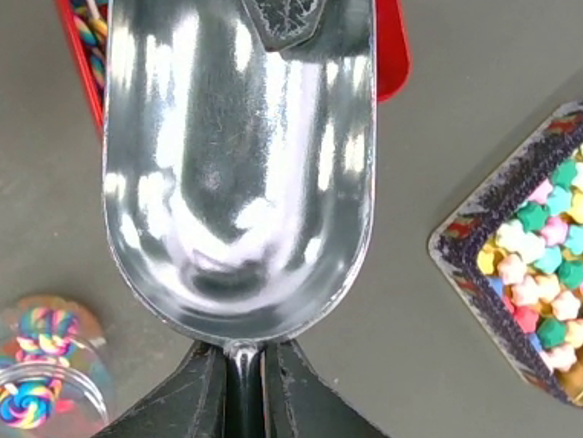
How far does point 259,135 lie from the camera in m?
0.127

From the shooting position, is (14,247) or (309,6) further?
(14,247)

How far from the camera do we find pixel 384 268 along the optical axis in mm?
440

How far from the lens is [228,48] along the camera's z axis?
13.1cm

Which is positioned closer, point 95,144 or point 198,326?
point 198,326

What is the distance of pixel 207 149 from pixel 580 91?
1.448 feet

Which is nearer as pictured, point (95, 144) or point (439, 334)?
point (95, 144)

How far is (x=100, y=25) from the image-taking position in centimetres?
32.9

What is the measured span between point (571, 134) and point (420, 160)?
0.347ft

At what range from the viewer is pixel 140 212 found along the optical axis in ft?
0.396

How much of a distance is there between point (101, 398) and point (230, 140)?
0.287 meters

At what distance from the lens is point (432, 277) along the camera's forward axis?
455mm

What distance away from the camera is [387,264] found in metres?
0.440

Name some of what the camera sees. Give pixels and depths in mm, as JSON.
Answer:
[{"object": "metal scoop", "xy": [236, 156], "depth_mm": 125}]

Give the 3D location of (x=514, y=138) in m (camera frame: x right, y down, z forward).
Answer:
(0.169, -0.061, 0.466)

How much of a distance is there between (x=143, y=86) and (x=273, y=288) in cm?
5.1

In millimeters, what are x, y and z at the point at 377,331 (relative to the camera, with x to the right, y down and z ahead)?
(63, 83, 444)

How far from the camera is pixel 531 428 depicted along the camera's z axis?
50.7 cm
